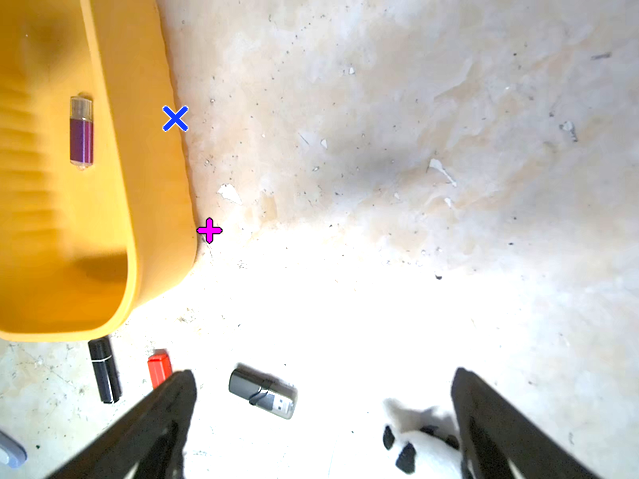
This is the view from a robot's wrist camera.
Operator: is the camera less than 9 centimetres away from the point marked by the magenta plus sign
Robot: no
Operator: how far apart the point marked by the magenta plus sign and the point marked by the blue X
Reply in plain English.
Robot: Looks like 7.8 centimetres.
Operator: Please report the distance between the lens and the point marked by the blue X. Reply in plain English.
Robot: Depth: 18.8 centimetres.
